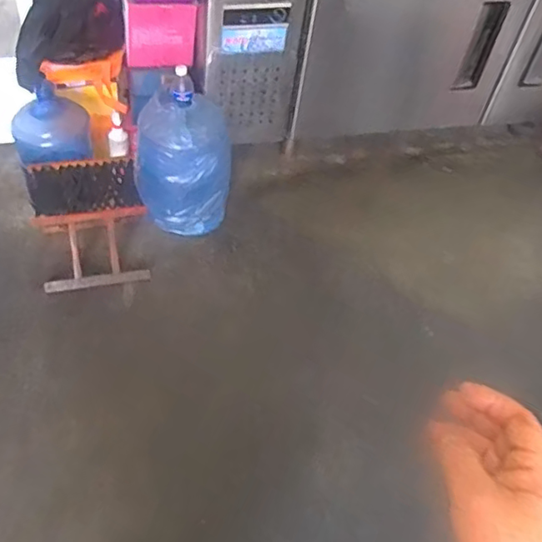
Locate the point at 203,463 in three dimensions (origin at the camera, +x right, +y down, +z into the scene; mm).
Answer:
(-167, 463, 1454)

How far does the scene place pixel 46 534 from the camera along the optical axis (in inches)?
51.22

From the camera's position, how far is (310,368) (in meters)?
1.578

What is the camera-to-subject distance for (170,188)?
1741mm

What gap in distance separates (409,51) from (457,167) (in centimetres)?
71.5

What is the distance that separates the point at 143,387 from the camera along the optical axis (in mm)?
1562

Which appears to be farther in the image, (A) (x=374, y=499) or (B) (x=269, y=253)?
(B) (x=269, y=253)

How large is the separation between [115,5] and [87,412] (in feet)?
3.981

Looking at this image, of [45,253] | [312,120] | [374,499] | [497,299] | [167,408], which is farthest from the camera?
[312,120]

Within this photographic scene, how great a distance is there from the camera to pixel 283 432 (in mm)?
1481

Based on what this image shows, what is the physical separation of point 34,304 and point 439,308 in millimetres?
1243

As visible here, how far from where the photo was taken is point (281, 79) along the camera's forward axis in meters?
1.832

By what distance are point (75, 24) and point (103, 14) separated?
9.5 centimetres

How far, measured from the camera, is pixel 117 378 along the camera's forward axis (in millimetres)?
1568

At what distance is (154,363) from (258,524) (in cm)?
49.7

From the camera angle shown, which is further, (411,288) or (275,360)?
(411,288)

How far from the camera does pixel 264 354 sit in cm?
162.2

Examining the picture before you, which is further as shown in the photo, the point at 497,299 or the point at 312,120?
the point at 312,120

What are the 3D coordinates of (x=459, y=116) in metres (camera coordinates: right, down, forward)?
(0.683, -0.570, 2.150)

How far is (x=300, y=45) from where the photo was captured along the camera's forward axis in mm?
1766

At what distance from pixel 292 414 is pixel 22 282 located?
88.3cm

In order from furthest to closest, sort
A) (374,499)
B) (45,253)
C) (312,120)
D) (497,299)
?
(312,120)
(497,299)
(45,253)
(374,499)

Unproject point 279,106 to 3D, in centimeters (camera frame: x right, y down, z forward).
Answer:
(2.8, -55.1, 190.8)
